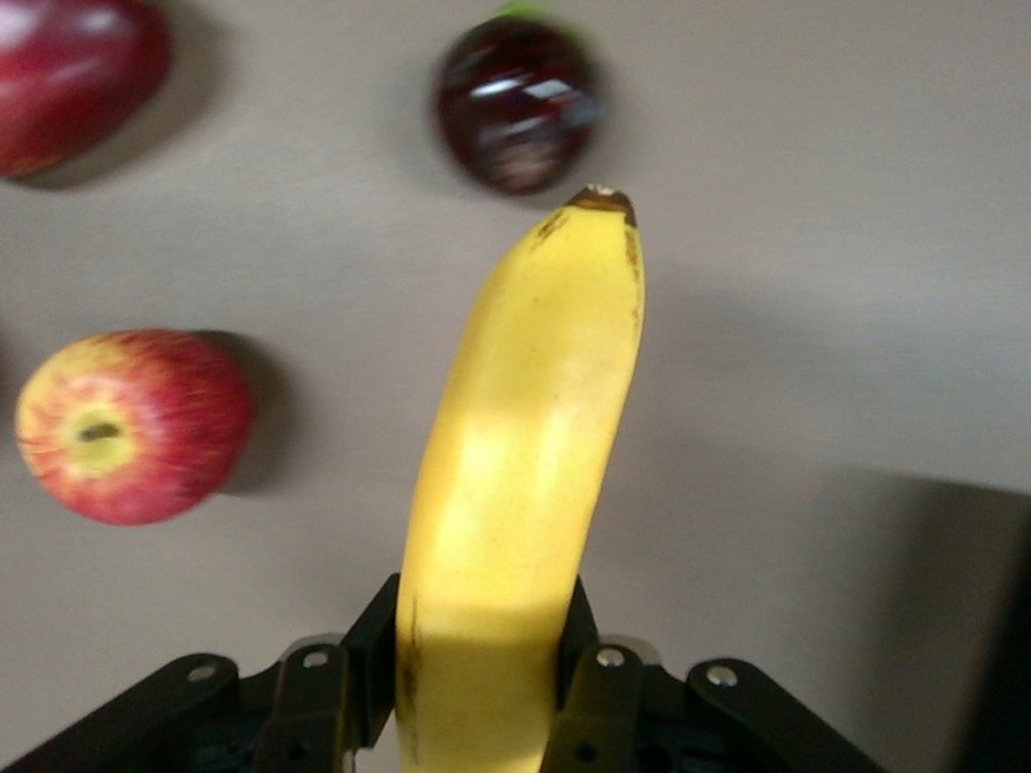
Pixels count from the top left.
Determine whether the dark round fruit at (519, 103) is narrower than 8.9 cm. -> yes
I need to know which of the banana at (525, 482) and the apple at (134, 425) is farther from the camera. -> apple
The dark round fruit at (519, 103) — depth in cm? Leave out the unit. -> 20.7
